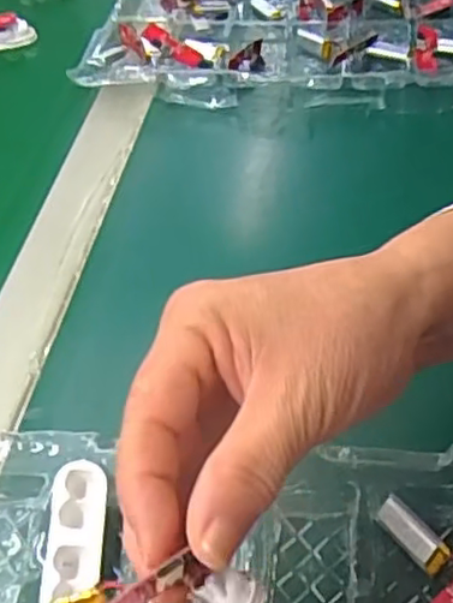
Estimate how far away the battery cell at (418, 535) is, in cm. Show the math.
Edges: (382, 504), (444, 566)
Actual span ~ 3.6 cm
Span in the image = sqrt((444 - 382)**2 + (566 - 504)**2) = 88 px
Focal length ~ 770 px
Depth = focal length * actual span / span in the image = 770 * 3.6 / 88 = 31.5 cm
